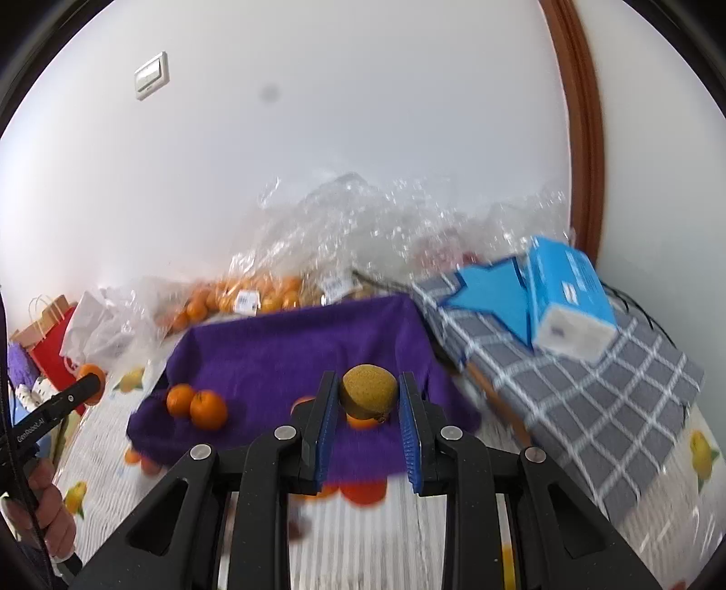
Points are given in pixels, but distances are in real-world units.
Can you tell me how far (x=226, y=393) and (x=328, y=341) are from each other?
0.471ft

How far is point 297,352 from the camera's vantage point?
337 mm

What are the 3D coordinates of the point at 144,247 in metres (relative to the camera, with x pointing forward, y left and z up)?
(0.478, 0.512, 0.142)

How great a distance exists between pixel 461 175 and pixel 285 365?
40.8 centimetres

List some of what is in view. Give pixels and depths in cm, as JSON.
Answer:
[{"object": "desk", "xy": [372, 535], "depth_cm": 15.5}, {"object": "folded grey checked cloth", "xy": [590, 376], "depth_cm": 20.8}, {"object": "blue tissue pack", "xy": [566, 299], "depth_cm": 21.2}, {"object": "small yellow-brown fruit", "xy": [369, 391], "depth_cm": 10.9}]

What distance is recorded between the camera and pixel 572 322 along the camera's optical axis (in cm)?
20.7

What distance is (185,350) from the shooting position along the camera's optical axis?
331 mm

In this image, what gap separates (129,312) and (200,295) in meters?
0.16

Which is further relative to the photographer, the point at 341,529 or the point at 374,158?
the point at 374,158

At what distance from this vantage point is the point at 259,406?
0.888 ft

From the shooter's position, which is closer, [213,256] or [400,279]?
[400,279]

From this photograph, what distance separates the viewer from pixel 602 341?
202 mm

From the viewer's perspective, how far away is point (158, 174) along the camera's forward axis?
15.67 inches

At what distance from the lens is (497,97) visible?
0.34 meters

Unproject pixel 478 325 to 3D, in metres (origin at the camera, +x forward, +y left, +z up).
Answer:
(0.260, -0.109, -0.016)

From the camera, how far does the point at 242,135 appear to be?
383 millimetres

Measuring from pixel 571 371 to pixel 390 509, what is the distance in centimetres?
20.8

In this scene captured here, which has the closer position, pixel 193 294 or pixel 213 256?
pixel 193 294
